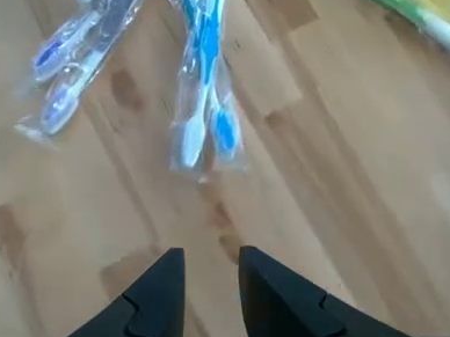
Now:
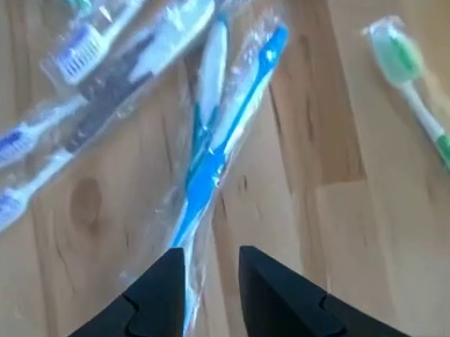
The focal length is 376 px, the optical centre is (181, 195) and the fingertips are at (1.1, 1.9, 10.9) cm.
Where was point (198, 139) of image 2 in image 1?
[193, 13]
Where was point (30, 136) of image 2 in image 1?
[65, 46]
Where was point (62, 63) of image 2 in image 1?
out of view
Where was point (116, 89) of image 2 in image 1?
out of view
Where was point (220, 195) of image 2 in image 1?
[223, 52]
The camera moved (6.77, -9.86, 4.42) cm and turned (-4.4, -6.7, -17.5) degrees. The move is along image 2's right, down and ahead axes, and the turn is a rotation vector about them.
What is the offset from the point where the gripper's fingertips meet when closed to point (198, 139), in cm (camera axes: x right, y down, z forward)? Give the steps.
Same point in image 1: (193, 13)
Lens distortion: small
Without the rotation = (193, 13) rotated by (4.4, 6.7, 17.5) degrees = (301, -8)
Parallax in y = -8 - 139 = -147 px
Pixels from centre = -8 - 195 = -203 px
Depth = (focal length × move down - pixels from centre × move ahead) / parallax = (376 × (-9.86) - (-203) × 4.42) / (-147) = (-3707.36 - (-897.26)) / (-147) = -2810.1 / (-147) = 19.1 cm
Right of the camera = (x - centre x) × depth / focal length = (198 - 181) × 19.1 / 376 = 0.9 cm
Down from the camera = (y - centre y) × depth / focal length = (139 - 195) × 19.1 / 376 = -2.8 cm
From the fingertips = (right, down, depth) - fingertips = (0.9, -2.8, 19.1) - (1.1, 1.9, 10.9) = (-0.2, -4.7, 8.2) cm
Between the fingers? no
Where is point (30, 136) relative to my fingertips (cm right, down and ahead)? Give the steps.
Same point in image 1: (65, 46)
Lens distortion: small
Without the rotation = (65, 46) rotated by (4.4, 6.7, 17.5) degrees = (162, -7)
Parallax in y = -7 - 136 = -143 px
Pixels from centre = -7 - 195 = -202 px
Depth = (focal length × move down - pixels from centre × move ahead) / parallax = (376 × (-9.86) - (-202) × 4.42) / (-143) = (-3707.36 - (-892.84)) / (-143) = -2814.52 / (-143) = 19.7 cm
Right of the camera = (x - centre x) × depth / focal length = (30 - 181) × 19.7 / 376 = -7.9 cm
Down from the camera = (y - centre y) × depth / focal length = (136 - 195) × 19.7 / 376 = -3.1 cm
From the fingertips = (right, down, depth) - fingertips = (-7.9, -3.1, 19.7) - (1.1, 1.9, 10.9) = (-9.0, -5.0, 8.8) cm
Between the fingers? no
